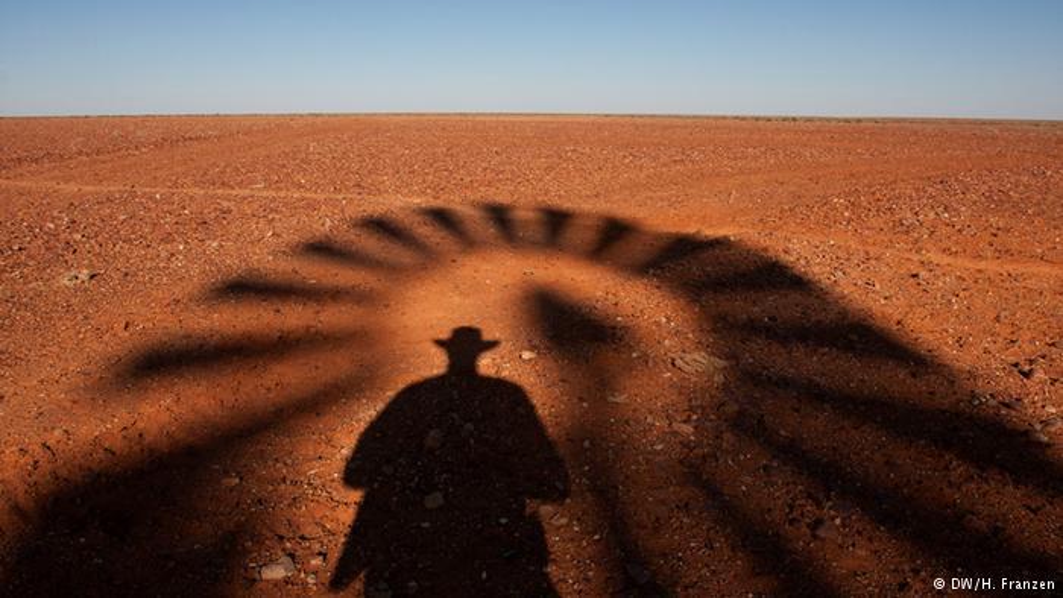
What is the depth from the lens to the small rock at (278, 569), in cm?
345.5
